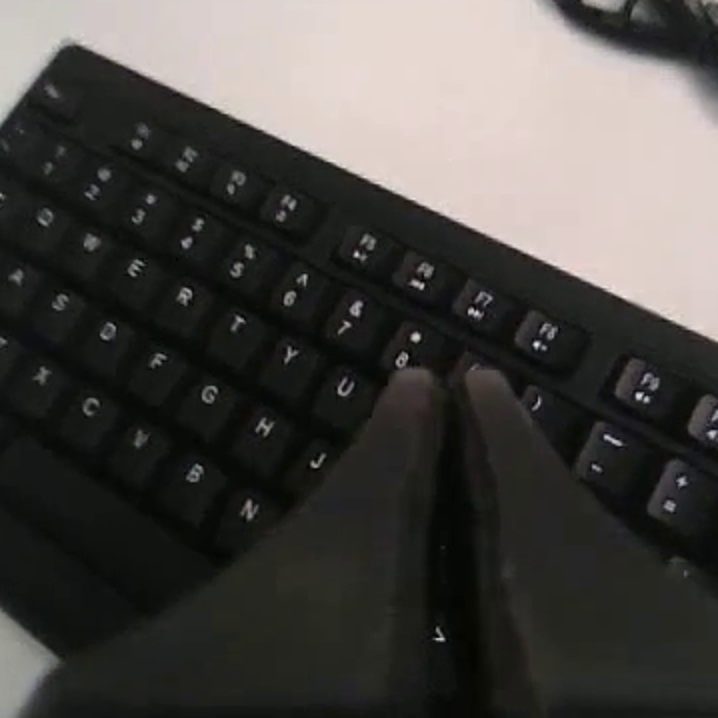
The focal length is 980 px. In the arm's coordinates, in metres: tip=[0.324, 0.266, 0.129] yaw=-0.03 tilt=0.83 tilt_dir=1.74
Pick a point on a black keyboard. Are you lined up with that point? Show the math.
Black keyboard: at (153, 313)
Where the gripper would land if lowered vertically: (549, 604)
Error right in the image ≈ -0.107 m
Error up in the image ≈ 0.076 m
Image right, in the arm's axes = (cos(yaw), sin(yaw)) = (cos(-0.03), sin(-0.03)) = (1.000, -0.030)
Image up, in the arm's axes = (-sin(yaw), cos(yaw)) = (0.030, 1.000)
Move = error right * image right + error up * image up = -0.107 * (1.000, -0.030) + 0.076 * (0.030, 1.000) = (-0.105, 0.079) m
Goal = tip + move = (0.324, 0.266) + (-0.105, 0.079) = (0.219, 0.345) m
Length of the move = sqrt((-0.105)^2 + 0.079^2) = 0.131 m
Lined up (within 0.02 m)? 0.131 >= 0.02, so no
